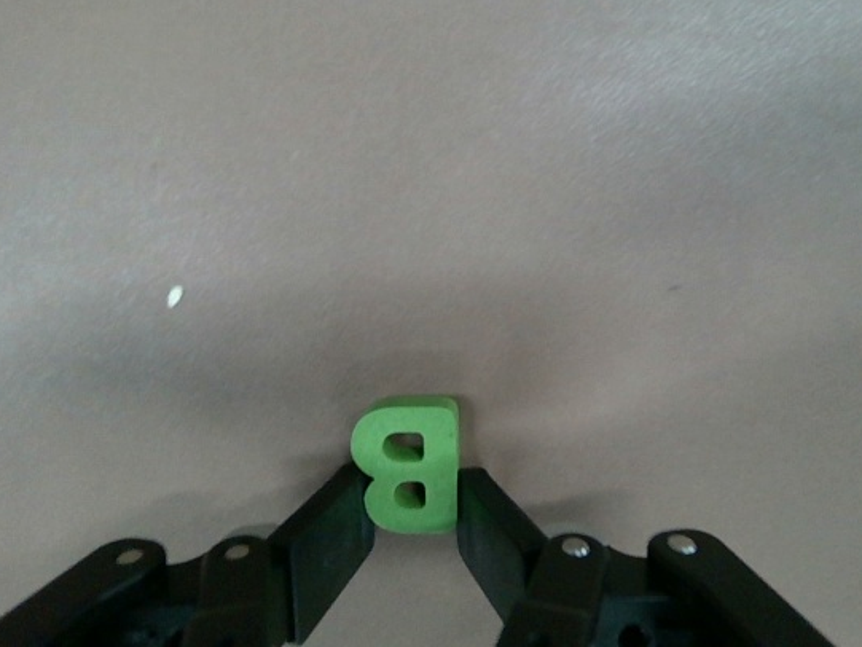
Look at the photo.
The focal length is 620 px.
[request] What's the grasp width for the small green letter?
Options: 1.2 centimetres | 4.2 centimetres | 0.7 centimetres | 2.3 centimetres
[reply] 2.3 centimetres
